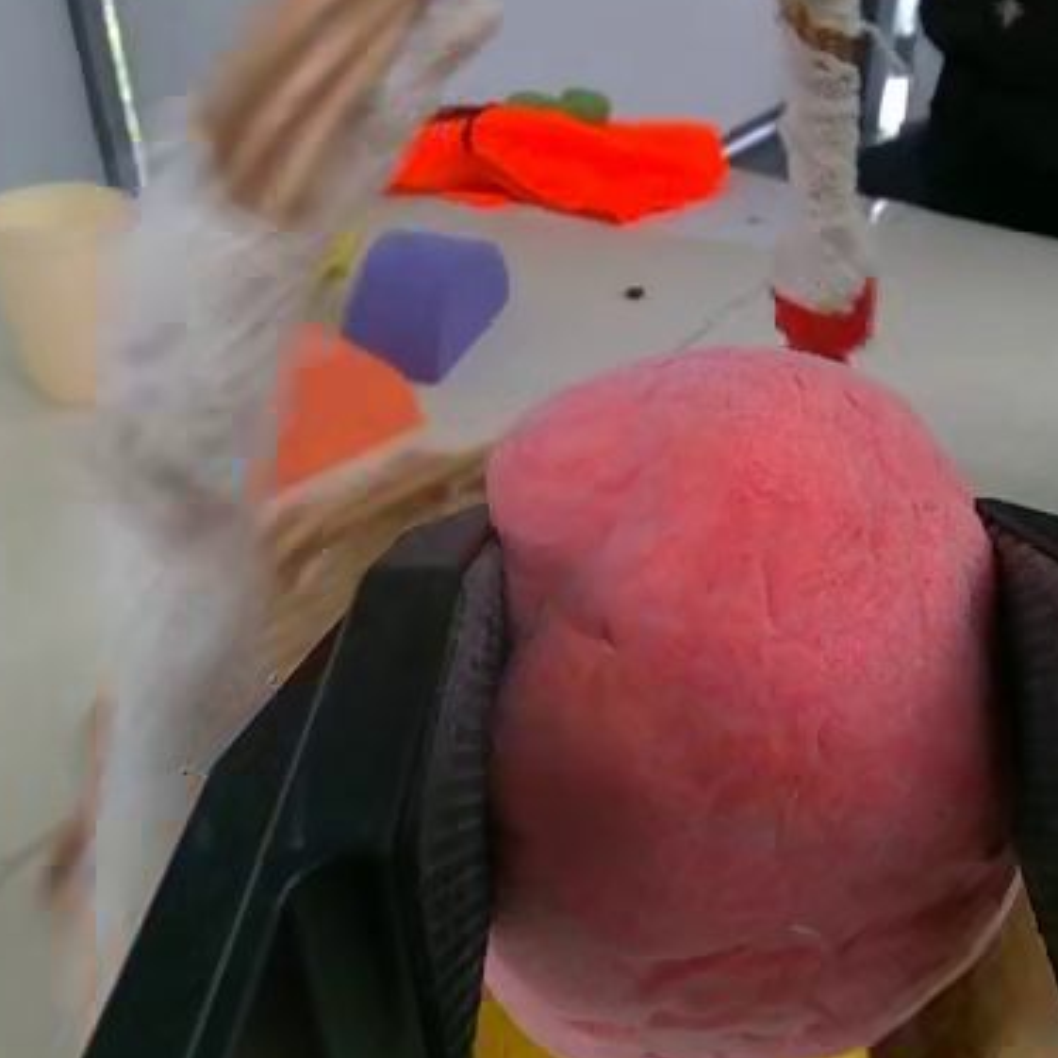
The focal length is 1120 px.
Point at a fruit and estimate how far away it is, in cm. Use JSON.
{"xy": [736, 700], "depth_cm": 7.7}
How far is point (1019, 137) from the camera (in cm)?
81.3
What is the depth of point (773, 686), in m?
0.077
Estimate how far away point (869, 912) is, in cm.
8.3
